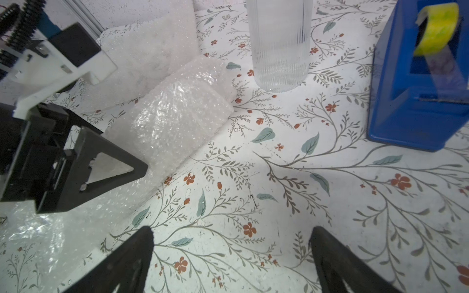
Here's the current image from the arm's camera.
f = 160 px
Give the fingertip-relative position of the blue tape dispenser at [416, 88], gripper frame. Reply in plain English. Move 153 millimeters to the right, 65 millimeters up and 80 millimeters forward.
